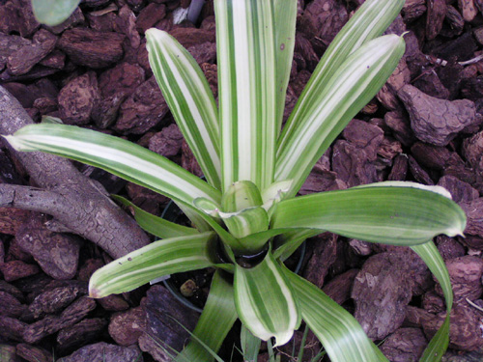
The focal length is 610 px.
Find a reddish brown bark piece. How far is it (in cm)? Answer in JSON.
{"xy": [386, 291], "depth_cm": 63.5}
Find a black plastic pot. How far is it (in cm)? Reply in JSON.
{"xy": [175, 290], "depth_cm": 61.8}
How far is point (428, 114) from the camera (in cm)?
70.9
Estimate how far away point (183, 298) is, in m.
0.611
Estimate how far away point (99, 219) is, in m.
0.617
